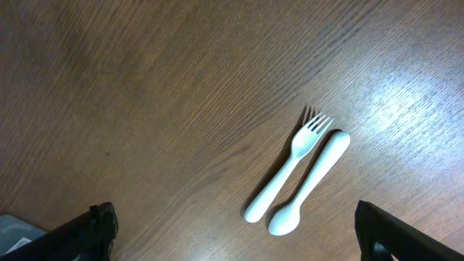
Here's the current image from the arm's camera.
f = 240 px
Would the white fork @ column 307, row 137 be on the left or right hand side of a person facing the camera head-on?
left
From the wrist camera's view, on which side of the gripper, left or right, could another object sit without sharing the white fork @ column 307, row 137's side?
left
